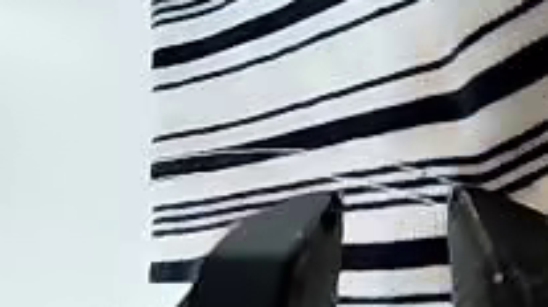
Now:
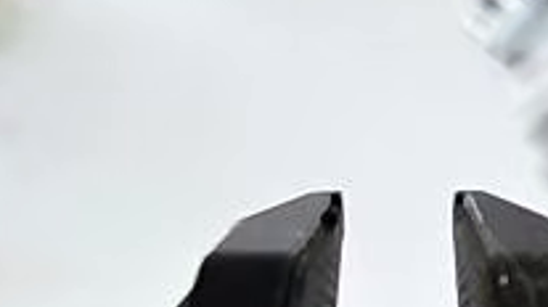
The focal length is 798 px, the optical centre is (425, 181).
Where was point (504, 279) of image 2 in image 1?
on the gripper
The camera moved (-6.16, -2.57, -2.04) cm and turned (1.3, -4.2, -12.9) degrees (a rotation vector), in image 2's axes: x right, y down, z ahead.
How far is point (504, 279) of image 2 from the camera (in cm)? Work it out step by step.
In image 1: it moves with the camera, so can't triangulate
Depth by eye: about 7.3 cm
